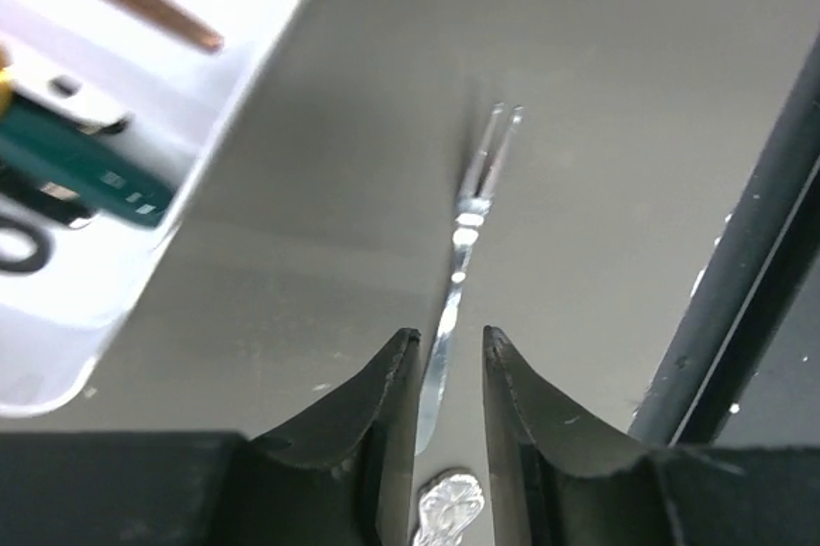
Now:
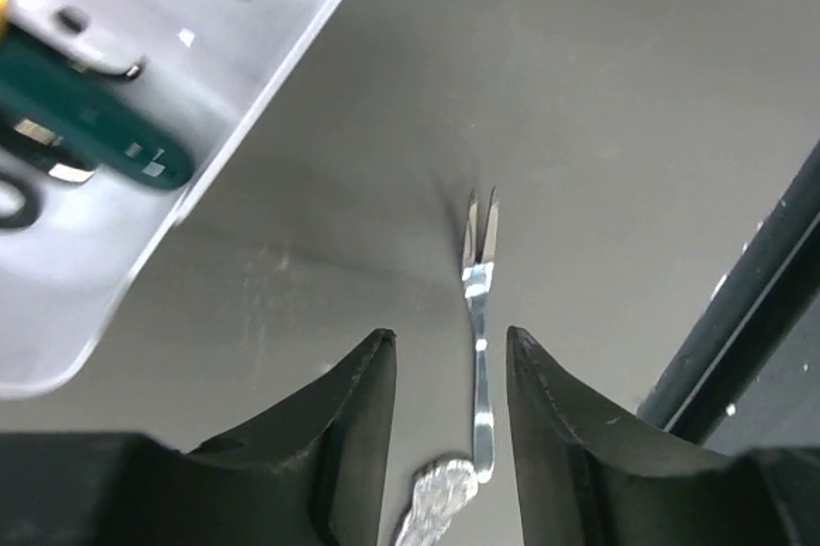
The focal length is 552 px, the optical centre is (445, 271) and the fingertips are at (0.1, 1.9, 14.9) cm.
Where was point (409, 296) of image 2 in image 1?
[393, 310]
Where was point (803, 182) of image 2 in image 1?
[770, 173]
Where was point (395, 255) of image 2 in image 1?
[377, 271]
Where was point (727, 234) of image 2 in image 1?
[698, 231]
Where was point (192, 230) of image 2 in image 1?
[182, 260]
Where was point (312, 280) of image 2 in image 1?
[299, 300]
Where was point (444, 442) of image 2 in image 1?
[446, 456]
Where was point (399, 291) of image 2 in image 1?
[384, 307]
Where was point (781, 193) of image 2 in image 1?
[743, 186]
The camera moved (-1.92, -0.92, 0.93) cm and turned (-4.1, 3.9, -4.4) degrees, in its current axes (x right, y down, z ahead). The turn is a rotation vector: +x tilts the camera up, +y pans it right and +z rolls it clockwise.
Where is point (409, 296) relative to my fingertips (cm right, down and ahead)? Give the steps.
Same point in image 1: (393, 310)
Lens distortion: small
Corrected for the turn = (393, 310) rotated by (4.1, -3.9, 4.4) degrees = (354, 265)
Disparity in x = 354 − 409 = -55 px
Pixels from centre = 354 − 445 = -91 px
Depth = (focal length × move right − pixels from centre × move ahead) / disparity = (552 × (-1.92) − (-91) × 0.93) / (-55) = (-1059.84 − (-84.63)) / (-55) = -975.21 / (-55) = 17.7 cm
Right of the camera = (x − centre x) × depth / focal length = (409 − 445) × 17.7 / 552 = -1.2 cm
Down from the camera = (y − centre y) × depth / focal length = (296 − 271) × 17.7 / 552 = 0.8 cm
From the fingertips = (right, down, depth) − fingertips = (-1.2, 0.8, 17.7) − (0.1, 1.9, 14.9) = (-1.3, -1.1, 2.8) cm
Between the fingers? no
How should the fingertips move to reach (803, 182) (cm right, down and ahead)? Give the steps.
Same point in image 1: (770, 173)
Lens distortion: small
Corrected for the turn = (770, 173) rotated by (4.1, -3.9, 4.4) degrees = (733, 160)
Disparity in x = 733 − 803 = -70 px
Pixels from centre = 733 − 445 = 288 px
Depth = (focal length × move right − pixels from centre × move ahead) / disparity = (552 × (-1.92) − 288 × 0.93) / (-70) = (-1059.84 − 267.84) / (-70) = -1327.68 / (-70) = 19.0 cm
Right of the camera ≈ 12.5 cm
Down from the camera ≈ -3.1 cm
From the fingertips = (right, down, depth) − fingertips = (12.5, -3.1, 19.0) − (0.1, 1.9, 14.9) = (12.4, -5.0, 4.1) cm
Between the fingers? no
